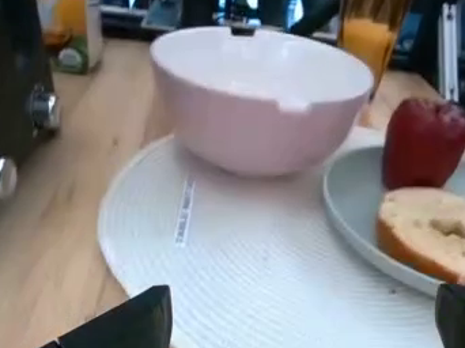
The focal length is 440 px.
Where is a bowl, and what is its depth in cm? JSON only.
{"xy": [307, 83], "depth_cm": 43.0}
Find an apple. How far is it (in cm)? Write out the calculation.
Pixel: (428, 124)
Edges: (420, 185), (431, 101)
Span in the image = √((431 - 420)² + (185 - 101)²) = 85 px
Physical span ≈ 6.7 cm
Distance = focal length · physical span / span in the image = 440 · 6.7 / 85 = 34.7 cm
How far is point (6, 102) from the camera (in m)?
0.301
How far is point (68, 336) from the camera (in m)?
0.077
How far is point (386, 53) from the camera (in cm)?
55.7
